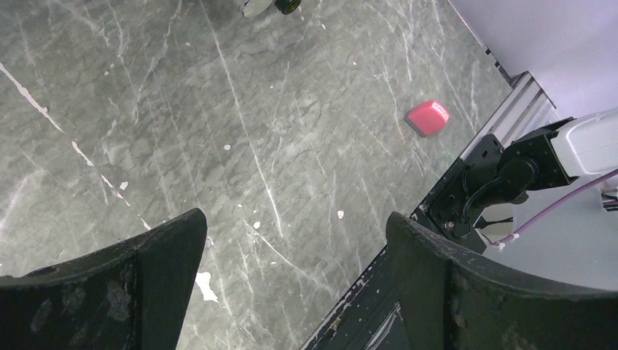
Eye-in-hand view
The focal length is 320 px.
The distance between the lens and pixel (34, 185) is 11 inches.
Behind pixel (96, 284), at a greater camera distance, sits pixel (264, 230), by 11 inches.
As far as I can tell, pixel (431, 179) is 18 inches from the camera.
Of pixel (495, 325) and pixel (97, 246), the camera is farther from pixel (97, 246).
The distance between the lens and pixel (165, 39) is 14 inches.
The distance of pixel (431, 179) from pixel (165, 39) is about 15 inches.
